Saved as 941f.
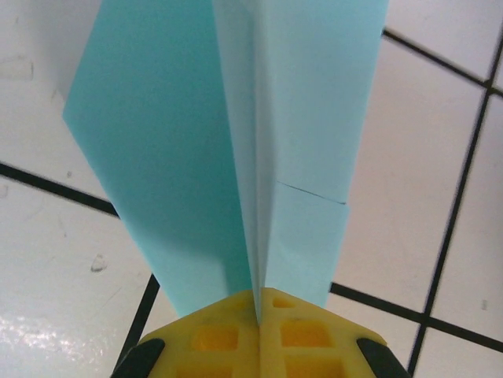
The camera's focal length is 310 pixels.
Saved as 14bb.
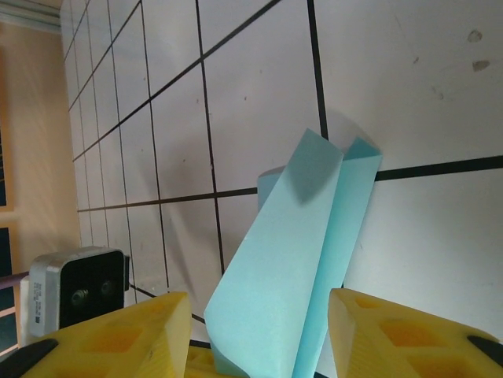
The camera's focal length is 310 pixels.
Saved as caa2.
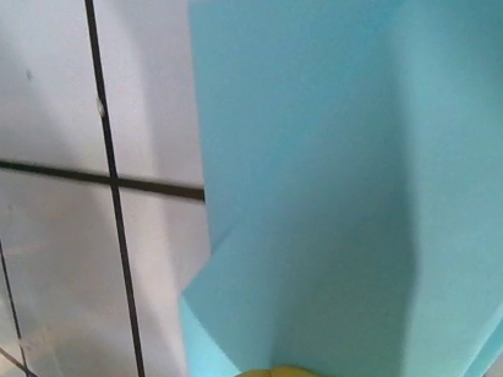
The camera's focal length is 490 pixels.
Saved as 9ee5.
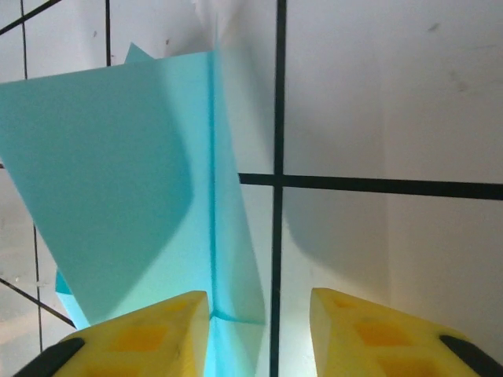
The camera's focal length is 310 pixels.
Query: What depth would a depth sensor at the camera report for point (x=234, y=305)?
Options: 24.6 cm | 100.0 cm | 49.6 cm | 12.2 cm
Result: 12.2 cm
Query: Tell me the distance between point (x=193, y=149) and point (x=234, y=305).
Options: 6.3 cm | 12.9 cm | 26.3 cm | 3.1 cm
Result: 6.3 cm
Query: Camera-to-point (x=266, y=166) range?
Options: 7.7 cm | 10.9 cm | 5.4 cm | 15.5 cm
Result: 10.9 cm
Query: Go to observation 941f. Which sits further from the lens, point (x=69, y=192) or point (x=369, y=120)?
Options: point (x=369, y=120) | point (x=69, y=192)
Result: point (x=369, y=120)
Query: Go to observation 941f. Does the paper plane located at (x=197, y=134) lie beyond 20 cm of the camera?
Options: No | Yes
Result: No
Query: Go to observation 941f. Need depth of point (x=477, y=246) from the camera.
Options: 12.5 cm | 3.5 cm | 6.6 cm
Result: 12.5 cm
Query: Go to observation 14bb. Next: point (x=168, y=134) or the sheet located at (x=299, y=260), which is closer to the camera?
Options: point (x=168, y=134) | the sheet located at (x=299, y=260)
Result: the sheet located at (x=299, y=260)
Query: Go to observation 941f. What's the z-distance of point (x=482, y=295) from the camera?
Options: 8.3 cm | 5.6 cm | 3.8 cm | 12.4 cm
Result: 12.4 cm
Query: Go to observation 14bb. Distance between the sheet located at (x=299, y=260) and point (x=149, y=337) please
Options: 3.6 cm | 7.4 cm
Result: 7.4 cm
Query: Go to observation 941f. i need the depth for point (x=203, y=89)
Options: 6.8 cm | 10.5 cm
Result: 10.5 cm
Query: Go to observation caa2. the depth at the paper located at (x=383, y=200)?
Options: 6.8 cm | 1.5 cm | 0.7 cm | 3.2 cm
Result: 6.8 cm
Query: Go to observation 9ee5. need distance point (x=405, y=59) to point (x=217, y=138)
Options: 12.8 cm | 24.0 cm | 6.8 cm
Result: 6.8 cm
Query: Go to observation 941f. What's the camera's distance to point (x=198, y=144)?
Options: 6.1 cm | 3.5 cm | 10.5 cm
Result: 10.5 cm
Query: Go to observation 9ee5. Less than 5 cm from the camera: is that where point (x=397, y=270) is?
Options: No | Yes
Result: No
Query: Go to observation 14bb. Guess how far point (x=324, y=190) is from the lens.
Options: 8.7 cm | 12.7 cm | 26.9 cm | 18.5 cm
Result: 12.7 cm
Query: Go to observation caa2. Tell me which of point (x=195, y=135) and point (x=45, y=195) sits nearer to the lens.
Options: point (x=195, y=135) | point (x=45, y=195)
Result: point (x=195, y=135)
